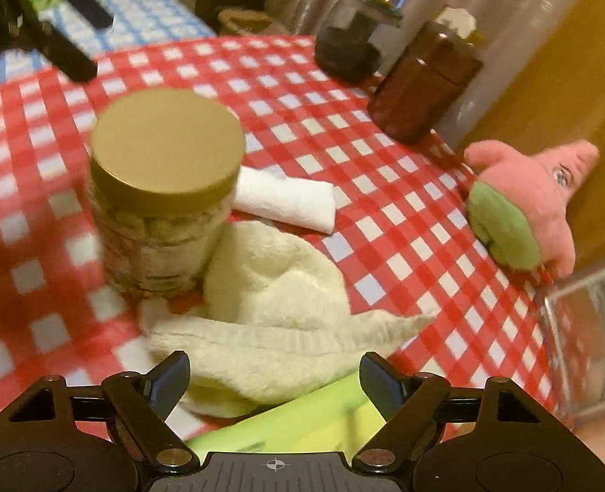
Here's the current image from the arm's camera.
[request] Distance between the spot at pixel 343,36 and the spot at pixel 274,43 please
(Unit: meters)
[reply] It's about 0.128 meters.
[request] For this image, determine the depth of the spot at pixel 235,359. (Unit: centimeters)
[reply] I'd estimate 18.5 centimeters.
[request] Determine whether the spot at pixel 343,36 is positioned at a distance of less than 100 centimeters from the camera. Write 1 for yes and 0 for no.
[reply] 1
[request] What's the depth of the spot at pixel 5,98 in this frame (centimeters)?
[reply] 28.3 centimeters.
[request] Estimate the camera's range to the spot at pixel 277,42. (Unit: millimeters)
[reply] The camera is 568 millimeters from the spot at pixel 277,42.
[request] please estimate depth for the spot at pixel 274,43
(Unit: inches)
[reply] Roughly 22.1 inches from the viewpoint.
